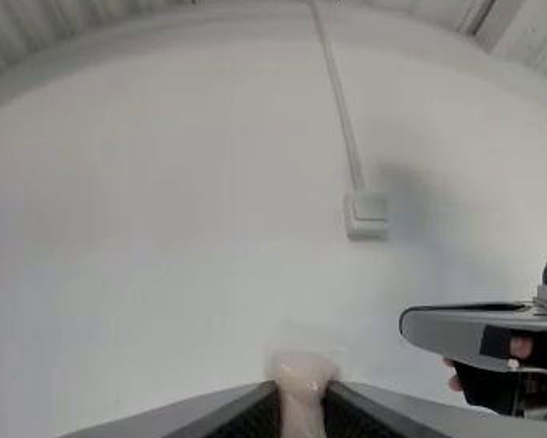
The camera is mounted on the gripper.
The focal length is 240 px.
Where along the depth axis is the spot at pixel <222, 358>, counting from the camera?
38.0cm.
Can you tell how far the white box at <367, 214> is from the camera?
44.3cm.
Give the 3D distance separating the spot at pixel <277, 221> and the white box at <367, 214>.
17.8cm.
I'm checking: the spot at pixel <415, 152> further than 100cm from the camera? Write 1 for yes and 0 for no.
0
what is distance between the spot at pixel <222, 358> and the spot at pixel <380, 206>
41.2cm.
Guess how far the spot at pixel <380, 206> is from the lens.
45.1cm.
